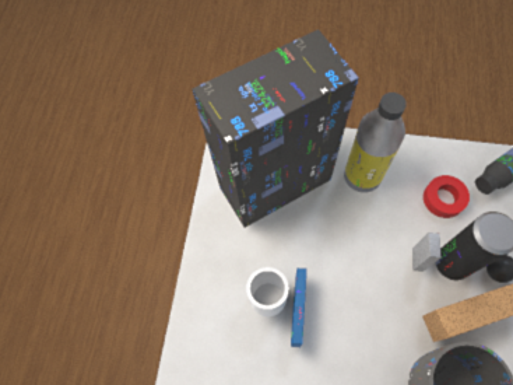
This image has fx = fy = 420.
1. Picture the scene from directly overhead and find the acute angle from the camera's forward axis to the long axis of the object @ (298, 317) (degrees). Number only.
11
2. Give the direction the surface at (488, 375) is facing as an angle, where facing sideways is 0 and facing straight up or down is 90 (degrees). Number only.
2
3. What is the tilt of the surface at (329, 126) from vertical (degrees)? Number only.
0
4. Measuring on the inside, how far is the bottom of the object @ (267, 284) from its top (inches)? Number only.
3
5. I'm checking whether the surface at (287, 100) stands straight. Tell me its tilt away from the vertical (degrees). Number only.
90
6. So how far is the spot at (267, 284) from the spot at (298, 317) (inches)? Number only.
3
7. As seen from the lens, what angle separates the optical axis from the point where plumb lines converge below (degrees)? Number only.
25
